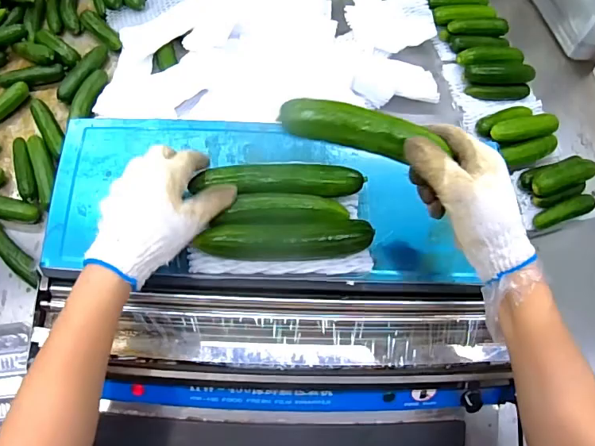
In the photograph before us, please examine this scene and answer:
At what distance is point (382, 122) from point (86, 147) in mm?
310

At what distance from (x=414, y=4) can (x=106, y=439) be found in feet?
2.562

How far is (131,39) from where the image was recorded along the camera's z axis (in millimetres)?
705

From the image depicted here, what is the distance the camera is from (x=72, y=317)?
31.3 centimetres

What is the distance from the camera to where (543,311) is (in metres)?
0.339

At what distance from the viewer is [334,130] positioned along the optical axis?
35.8cm

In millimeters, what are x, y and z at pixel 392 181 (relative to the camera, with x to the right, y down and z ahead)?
(95, -42, 484)

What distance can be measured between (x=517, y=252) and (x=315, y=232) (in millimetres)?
171

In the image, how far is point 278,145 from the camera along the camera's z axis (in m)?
0.503

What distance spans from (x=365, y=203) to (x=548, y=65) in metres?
0.657

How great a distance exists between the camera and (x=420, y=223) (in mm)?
479

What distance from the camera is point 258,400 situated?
45.3 centimetres

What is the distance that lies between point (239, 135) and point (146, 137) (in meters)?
0.097

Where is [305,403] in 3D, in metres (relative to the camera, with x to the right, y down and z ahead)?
(0.009, 0.176, 0.454)

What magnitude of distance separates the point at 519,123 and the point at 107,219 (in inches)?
23.56

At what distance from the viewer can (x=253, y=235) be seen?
411mm

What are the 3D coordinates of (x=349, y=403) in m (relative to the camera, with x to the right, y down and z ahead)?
(0.052, 0.178, 0.457)

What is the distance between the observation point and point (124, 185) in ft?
1.257
